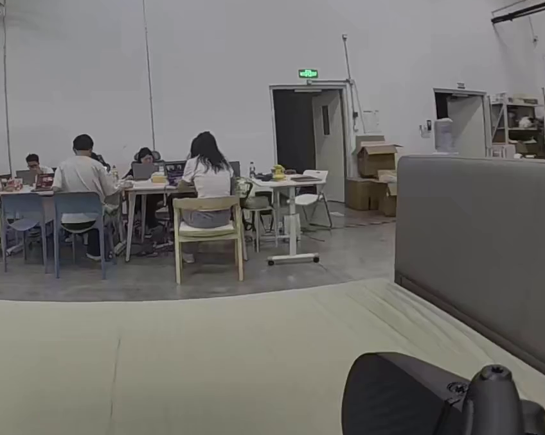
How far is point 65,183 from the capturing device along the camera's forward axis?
9.043 feet

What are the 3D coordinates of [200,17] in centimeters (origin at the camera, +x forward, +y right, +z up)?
(555.5, -105.2, 341.5)

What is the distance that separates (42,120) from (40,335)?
17.885 ft

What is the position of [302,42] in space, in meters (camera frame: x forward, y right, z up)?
(6.184, 0.700, 3.081)

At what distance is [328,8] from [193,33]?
268.1 cm

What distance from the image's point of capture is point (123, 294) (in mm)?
2627

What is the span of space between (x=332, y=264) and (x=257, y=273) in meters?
0.719

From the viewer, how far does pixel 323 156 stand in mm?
7403

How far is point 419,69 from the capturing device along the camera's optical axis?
7.048 metres

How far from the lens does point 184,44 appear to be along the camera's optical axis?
554.9cm

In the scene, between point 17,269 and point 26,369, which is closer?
point 26,369

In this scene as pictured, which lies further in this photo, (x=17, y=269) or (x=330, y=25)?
(x=330, y=25)

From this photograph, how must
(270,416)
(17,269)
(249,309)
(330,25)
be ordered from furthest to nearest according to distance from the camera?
(330,25) > (17,269) > (249,309) > (270,416)

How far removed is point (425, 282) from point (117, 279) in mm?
2500

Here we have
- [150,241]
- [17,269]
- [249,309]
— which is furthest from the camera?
[150,241]

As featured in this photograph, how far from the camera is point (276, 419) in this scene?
0.736m

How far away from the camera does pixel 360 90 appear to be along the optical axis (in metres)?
6.684

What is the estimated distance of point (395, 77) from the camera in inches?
271.16

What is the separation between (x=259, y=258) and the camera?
12.186 feet

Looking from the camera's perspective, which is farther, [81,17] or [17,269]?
[81,17]

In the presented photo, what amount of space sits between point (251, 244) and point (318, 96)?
4.039m

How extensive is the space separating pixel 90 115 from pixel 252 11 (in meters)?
3.401

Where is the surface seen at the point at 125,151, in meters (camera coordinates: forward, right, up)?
(5.547, -2.370, 1.089)
